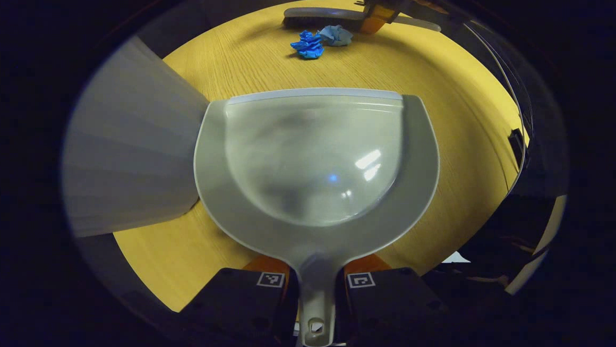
more remote of the surface at <261, 216> and the surface at <404, 282>: The surface at <261, 216>.
the grey dustpan at <315, 163> depth value: 0.136 metres.
closest to lens, the surface at <316, 189> or the surface at <270, 281>: The surface at <270, 281>.
